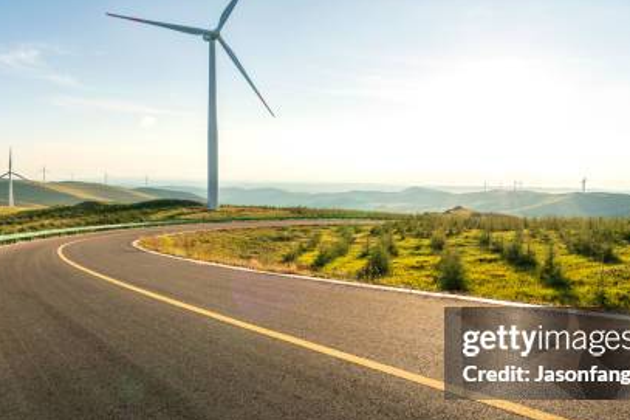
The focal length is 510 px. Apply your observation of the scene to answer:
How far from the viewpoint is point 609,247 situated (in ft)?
54.5

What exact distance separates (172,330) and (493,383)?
4391 mm

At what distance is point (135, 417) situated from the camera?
407 centimetres

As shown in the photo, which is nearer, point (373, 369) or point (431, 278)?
point (373, 369)

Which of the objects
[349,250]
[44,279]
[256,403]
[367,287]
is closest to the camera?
[256,403]

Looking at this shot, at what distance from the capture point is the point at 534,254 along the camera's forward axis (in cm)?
1710

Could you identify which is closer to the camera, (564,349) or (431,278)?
(564,349)

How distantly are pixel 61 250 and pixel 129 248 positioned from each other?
103 inches

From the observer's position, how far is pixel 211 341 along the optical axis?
630 cm

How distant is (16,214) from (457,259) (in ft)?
212

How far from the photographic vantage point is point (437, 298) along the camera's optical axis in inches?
343

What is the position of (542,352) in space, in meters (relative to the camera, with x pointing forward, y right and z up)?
(5.20, 2.45, -1.53)

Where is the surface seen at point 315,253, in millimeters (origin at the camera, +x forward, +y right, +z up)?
(24813, 42, -2155)

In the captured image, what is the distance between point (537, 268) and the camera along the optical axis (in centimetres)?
1460

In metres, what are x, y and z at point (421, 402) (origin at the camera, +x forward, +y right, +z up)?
(3.98, 0.87, -1.56)

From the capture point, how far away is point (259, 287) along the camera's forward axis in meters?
10.8

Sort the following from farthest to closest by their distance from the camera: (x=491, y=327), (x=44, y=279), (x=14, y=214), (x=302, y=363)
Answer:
(x=14, y=214)
(x=44, y=279)
(x=491, y=327)
(x=302, y=363)

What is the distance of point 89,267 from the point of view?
15.6m

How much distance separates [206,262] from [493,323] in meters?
12.1

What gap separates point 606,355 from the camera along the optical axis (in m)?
4.95

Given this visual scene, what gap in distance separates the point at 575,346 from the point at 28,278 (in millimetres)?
12900

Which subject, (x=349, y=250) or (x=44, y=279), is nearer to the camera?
(x=44, y=279)

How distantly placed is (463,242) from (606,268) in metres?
9.43
